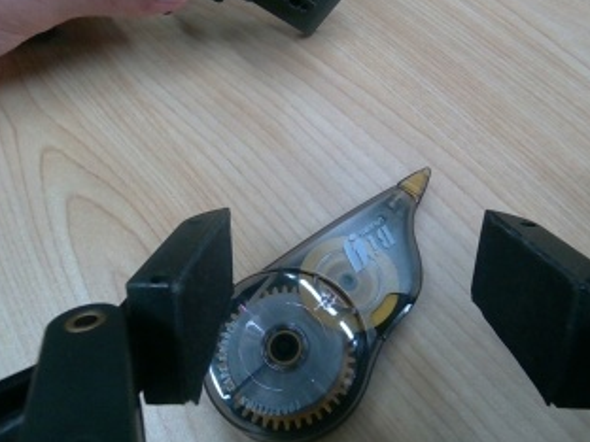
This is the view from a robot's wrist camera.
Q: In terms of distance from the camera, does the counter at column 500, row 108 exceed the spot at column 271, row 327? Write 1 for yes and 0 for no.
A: 1
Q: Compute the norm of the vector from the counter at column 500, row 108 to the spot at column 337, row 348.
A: ~12.6 centimetres
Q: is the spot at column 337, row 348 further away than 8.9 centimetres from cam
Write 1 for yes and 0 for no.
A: 1
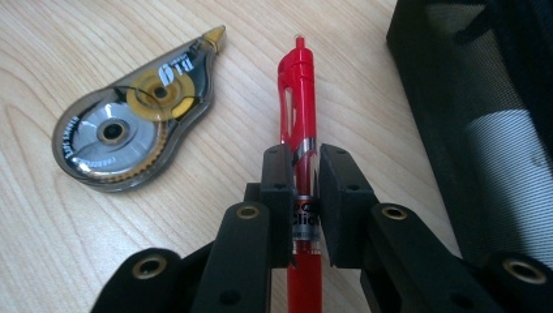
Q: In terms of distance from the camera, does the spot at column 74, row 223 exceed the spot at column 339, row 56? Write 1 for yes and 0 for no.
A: 0
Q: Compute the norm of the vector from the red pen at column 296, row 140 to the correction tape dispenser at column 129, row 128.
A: ~7.4 centimetres
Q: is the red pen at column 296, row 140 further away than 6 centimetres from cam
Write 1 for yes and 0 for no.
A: 1
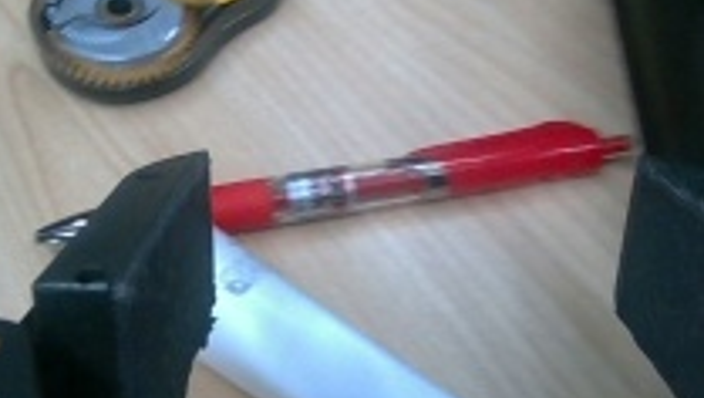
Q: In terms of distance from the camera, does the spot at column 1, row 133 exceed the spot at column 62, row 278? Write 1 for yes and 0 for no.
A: 1
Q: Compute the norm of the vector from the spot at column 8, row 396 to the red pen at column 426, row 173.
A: ~13.1 centimetres
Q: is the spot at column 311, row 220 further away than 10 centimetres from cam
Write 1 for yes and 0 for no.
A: 1
